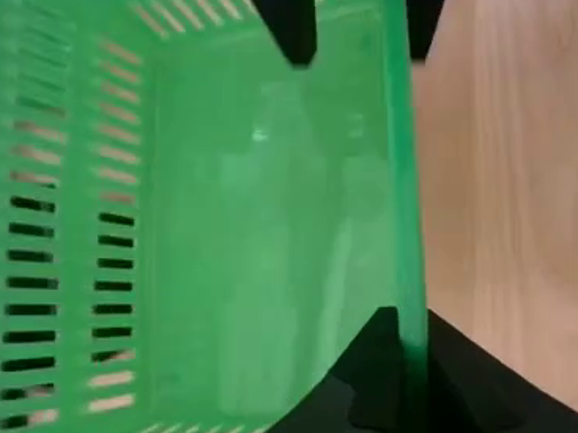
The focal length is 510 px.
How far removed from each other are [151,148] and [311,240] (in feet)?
0.24

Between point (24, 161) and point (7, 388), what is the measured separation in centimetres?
6.6

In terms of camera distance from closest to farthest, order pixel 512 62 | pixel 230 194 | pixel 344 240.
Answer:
1. pixel 344 240
2. pixel 230 194
3. pixel 512 62

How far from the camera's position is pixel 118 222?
193 mm

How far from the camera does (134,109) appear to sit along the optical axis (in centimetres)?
19.9

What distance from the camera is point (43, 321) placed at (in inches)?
6.43

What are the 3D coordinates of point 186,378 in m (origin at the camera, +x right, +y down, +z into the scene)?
(-0.035, 0.058, 0.185)

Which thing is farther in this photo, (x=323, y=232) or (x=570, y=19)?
(x=570, y=19)

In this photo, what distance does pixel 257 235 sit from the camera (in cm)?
18.1

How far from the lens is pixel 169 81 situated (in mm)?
203

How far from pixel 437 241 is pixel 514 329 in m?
0.05

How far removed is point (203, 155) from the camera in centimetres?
19.4

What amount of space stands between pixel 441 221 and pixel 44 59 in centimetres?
16.3

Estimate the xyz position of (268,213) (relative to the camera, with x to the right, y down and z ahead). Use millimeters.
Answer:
(-6, -1, 181)

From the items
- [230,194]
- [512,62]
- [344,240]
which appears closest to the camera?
[344,240]

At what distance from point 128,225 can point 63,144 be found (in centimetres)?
3.4

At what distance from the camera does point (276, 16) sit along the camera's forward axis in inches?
4.24

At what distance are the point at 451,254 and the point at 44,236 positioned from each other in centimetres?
15.9

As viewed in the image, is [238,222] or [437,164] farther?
[437,164]

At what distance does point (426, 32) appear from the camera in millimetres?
100

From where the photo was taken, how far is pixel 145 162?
0.20 metres

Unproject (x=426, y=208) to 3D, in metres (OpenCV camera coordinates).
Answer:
(0.064, -0.004, 0.232)
